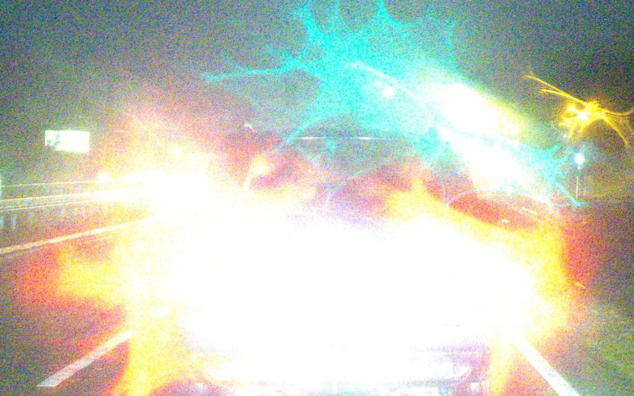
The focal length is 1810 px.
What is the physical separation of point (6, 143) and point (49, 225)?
5.70 feet

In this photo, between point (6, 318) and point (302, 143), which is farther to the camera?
point (6, 318)

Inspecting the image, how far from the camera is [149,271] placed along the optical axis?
9.04 meters

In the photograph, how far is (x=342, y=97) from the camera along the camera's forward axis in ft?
29.0

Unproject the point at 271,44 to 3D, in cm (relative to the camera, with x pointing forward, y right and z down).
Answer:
(900, -22, -76)

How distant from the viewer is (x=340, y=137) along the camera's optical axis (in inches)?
362

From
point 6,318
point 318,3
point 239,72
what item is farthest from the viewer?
point 6,318

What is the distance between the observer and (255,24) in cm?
777

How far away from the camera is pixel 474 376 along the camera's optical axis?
904 cm

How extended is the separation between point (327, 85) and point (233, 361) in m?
1.44

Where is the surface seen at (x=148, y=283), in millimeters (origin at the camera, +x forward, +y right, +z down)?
(8993, -832, 417)

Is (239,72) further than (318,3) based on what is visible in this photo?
Yes

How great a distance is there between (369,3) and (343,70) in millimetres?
336

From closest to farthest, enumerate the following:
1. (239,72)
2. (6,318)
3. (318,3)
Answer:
(318,3) < (239,72) < (6,318)

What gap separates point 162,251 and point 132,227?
0.19 m

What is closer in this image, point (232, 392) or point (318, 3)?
point (318, 3)

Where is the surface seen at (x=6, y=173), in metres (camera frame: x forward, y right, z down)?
(33.84, -5.75, -0.45)

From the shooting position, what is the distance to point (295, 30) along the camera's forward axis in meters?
8.74

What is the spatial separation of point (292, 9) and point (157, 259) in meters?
1.64

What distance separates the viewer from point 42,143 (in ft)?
111

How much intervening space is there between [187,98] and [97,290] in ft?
3.43

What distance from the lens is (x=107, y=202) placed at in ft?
30.2

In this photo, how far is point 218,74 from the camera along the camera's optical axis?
883 centimetres
